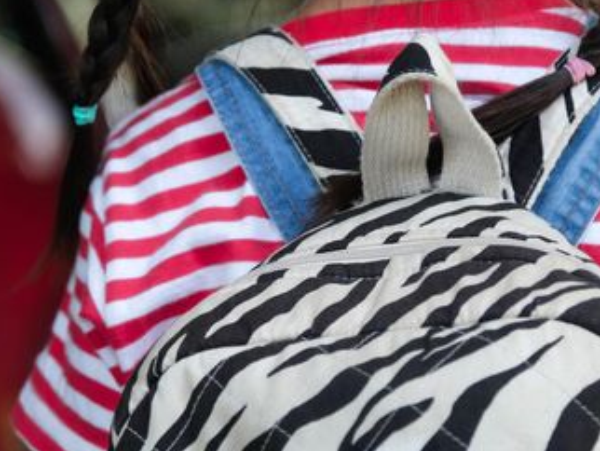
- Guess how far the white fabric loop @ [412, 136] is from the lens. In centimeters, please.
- 79.1cm
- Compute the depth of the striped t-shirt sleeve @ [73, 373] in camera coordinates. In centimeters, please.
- 94.0cm
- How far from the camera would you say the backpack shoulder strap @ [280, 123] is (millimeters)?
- 855mm
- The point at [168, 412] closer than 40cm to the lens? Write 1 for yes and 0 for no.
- 0
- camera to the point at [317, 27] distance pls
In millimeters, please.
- 892mm
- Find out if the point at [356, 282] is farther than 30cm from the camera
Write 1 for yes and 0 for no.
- 1
